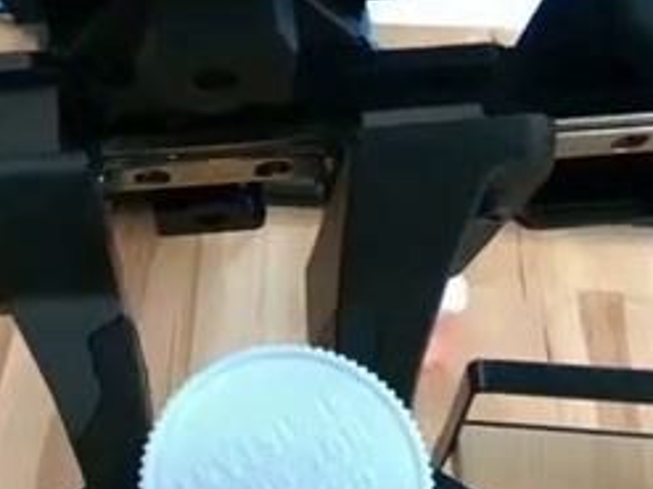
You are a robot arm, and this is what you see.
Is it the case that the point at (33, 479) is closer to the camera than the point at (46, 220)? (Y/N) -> N
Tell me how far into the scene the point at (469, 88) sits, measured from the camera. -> From the viewpoint of this photo, the point at (469, 88) is 14.5 cm away.
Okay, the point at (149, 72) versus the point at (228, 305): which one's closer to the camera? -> The point at (149, 72) and the point at (228, 305) differ in depth, and the closer of them is the point at (149, 72).
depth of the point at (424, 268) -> The depth of the point at (424, 268) is 13.5 cm.
